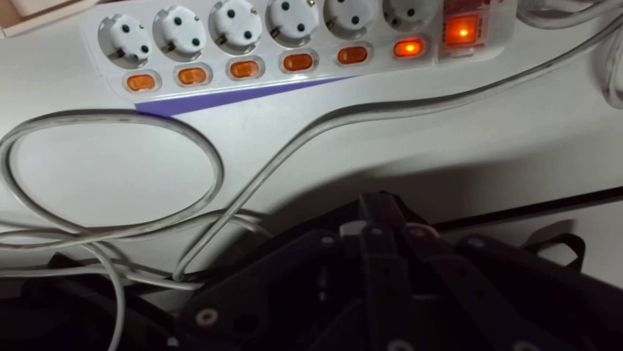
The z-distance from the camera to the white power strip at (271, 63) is 27 centimeters.
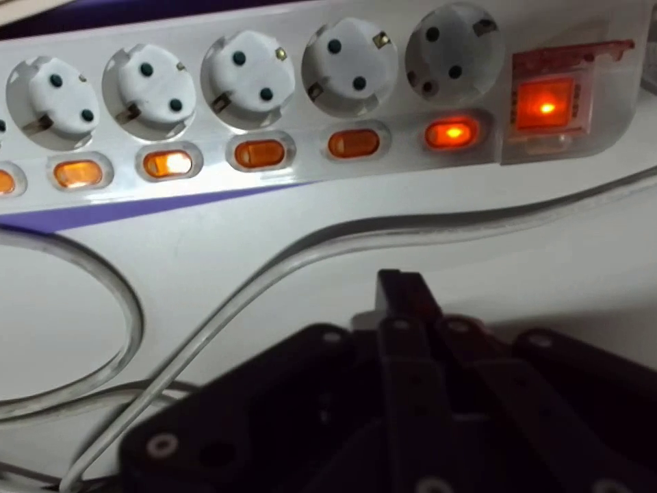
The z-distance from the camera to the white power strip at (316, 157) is 22 centimeters.
